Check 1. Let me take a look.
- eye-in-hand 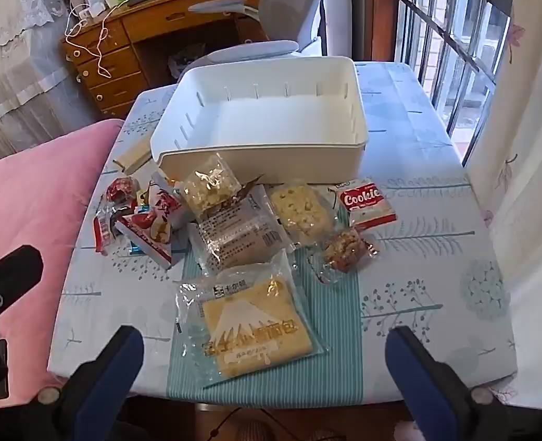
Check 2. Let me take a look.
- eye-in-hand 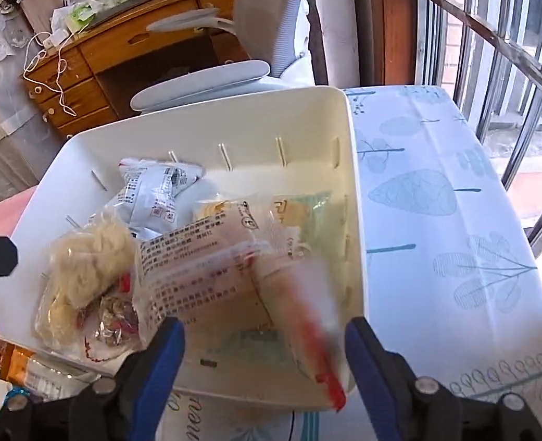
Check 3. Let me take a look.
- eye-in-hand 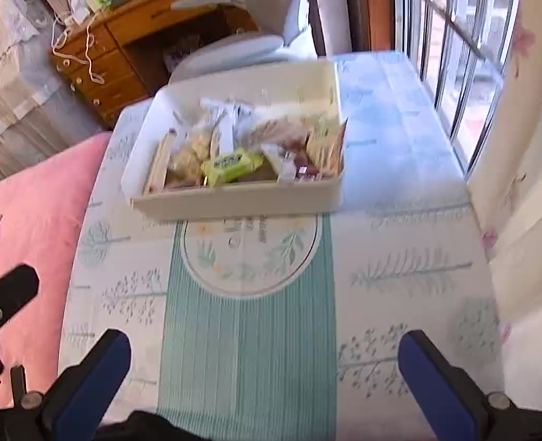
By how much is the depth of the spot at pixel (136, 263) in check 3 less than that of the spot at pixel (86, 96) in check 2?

632 millimeters

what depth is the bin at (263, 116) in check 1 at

576 millimeters

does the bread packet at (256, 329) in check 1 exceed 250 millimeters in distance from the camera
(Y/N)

Y

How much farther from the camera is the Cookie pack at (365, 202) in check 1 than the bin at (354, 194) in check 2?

233 millimeters

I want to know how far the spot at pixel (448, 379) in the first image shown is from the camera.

76 millimeters

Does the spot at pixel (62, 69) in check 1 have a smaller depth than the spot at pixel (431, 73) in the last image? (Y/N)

N

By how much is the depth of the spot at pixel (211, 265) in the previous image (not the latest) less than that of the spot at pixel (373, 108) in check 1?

359 millimeters

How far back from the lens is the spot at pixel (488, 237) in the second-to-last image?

240 millimeters

